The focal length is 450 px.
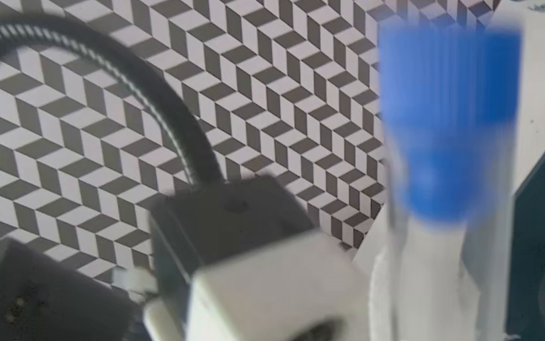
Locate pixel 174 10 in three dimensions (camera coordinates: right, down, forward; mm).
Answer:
(-95, -161, 554)

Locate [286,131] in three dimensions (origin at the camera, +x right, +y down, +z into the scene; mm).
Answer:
(24, -45, 596)

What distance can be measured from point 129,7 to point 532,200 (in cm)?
45.6

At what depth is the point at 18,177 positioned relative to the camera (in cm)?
58.0

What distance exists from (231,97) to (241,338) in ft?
1.687

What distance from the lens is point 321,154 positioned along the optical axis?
1.997 ft

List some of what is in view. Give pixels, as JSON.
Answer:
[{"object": "clear test tube", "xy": [449, 117]}]

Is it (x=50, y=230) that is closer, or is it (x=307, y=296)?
(x=307, y=296)

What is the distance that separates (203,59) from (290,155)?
0.477 ft

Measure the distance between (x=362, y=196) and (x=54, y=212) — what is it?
0.360 meters

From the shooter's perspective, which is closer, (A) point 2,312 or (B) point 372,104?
(A) point 2,312

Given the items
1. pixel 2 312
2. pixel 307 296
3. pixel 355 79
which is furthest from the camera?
pixel 355 79

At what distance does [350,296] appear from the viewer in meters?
0.085

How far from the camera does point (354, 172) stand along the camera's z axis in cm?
62.0

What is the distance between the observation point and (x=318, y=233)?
0.100 m

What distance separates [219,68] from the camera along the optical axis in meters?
0.571

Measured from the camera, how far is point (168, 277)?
0.102 meters

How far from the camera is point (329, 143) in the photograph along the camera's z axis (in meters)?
0.606
